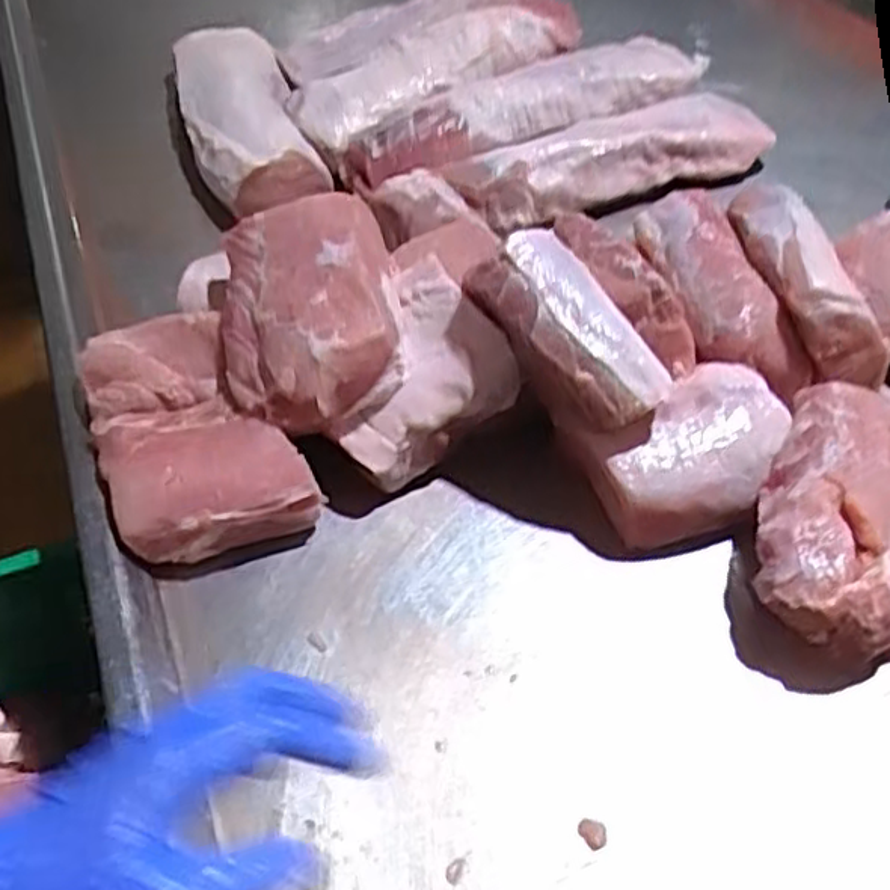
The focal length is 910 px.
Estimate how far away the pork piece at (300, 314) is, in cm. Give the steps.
Endpoints: (309, 195), (309, 434)
True size ~ 17.9 cm
Size in pixels = 434 - 195 = 239 px
Distance = focal length * true size / size in pixels = 910 * 17.9 / 239 = 68.2 cm
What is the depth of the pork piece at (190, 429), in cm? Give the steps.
Endpoints: (159, 317), (230, 551)
True size ~ 18.7 cm
Size in pixels = sqrt((230 - 159)**2 + (551 - 317)**2) = 245 px
Distance = focal length * true size / size in pixels = 910 * 18.7 / 245 = 69.5 cm
